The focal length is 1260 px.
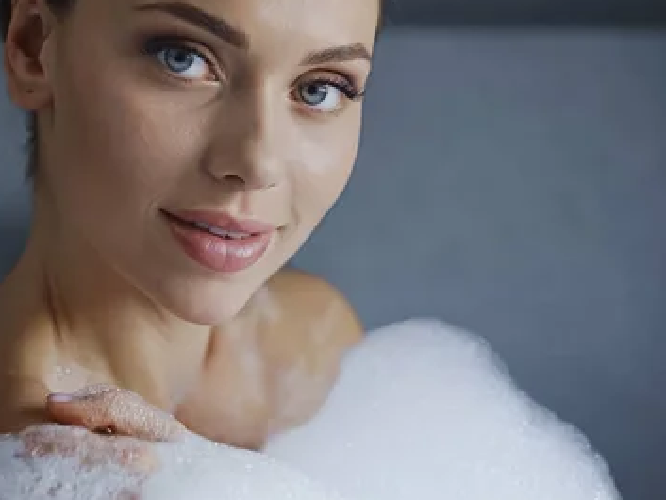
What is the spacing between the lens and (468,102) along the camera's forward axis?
1.36 meters

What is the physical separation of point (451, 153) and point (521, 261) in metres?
0.14

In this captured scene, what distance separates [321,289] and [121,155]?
412mm

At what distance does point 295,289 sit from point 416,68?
0.42m

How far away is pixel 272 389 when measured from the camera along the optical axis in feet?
3.08

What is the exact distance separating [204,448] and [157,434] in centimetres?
4

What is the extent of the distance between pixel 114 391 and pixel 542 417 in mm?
554

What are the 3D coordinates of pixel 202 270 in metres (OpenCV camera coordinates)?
(-0.07, 0.01, 0.67)

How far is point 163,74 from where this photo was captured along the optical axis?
65 cm

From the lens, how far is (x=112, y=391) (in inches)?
24.5

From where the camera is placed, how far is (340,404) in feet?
3.26

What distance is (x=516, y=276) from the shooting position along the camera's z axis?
139cm

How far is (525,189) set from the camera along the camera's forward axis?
4.52 feet

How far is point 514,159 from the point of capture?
4.49ft

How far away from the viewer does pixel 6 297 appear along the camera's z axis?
74 cm

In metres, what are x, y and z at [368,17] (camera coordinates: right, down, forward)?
(0.02, -0.13, 0.69)

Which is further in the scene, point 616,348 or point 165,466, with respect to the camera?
point 616,348

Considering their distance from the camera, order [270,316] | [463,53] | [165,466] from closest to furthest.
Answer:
[165,466] → [270,316] → [463,53]

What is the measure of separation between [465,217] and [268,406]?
1.67 ft

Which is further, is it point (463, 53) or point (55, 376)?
point (463, 53)

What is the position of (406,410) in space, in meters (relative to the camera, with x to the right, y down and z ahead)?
(0.06, 0.13, 1.01)

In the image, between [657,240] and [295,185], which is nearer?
[295,185]

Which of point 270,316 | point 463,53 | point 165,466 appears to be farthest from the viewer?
point 463,53
